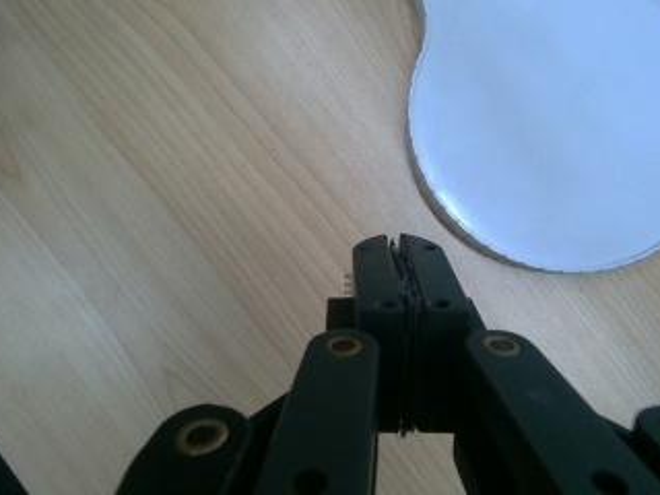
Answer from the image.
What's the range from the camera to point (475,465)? 0.068 m
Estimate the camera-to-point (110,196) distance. 0.261 m
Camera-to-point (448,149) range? 0.233 m
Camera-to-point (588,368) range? 0.230 m
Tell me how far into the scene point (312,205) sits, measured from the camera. 0.250 m
